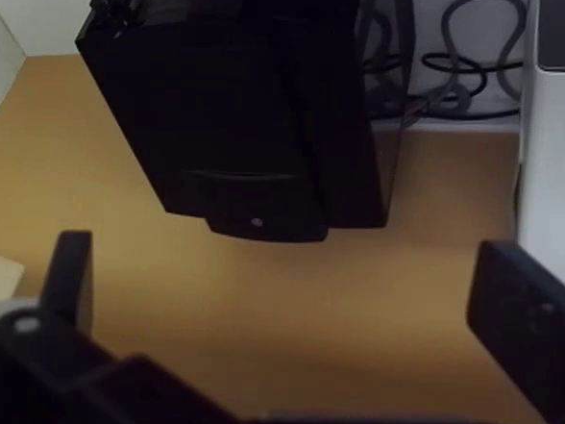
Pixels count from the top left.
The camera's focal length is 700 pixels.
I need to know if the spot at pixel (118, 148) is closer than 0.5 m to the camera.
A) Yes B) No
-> B
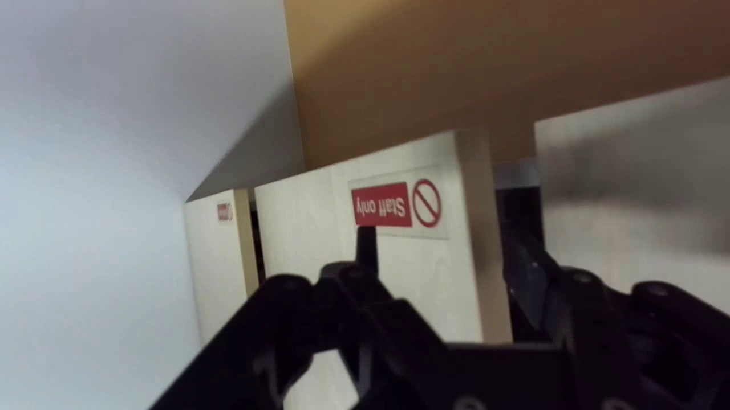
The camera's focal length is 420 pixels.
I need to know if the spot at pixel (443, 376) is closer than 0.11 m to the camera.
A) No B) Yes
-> B
